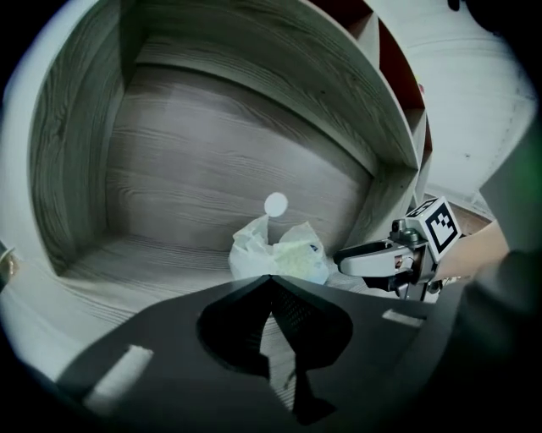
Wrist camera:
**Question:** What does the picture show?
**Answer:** It shows a dark gripper in front of a wood-grain compartment holding a crumpled, pale plastic bag, with a marker-tagged device on the right.

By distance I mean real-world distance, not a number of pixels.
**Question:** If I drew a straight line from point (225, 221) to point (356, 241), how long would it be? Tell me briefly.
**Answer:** Straight line: 0.387 m.

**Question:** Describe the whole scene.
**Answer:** A wide-angle view looks into an open, wood-grain compartment with a crumpled pale plastic bag and a small white round spot near its middle. A dark gripper fills the bottom of the view, and a metal and white device with a black-and-white square marker is on the right. Reddish-brown compartments and a pale surface are visible at the upper right.

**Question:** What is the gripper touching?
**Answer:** The gripper's dark jaws are right by a crumpled, pale plastic bag, but it isn't clear whether they are touching it.

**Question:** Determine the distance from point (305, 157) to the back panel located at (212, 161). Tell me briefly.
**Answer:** approx 0.165 m

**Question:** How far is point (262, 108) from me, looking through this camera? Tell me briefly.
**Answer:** Point (262, 108) sits about 0.166 m away.

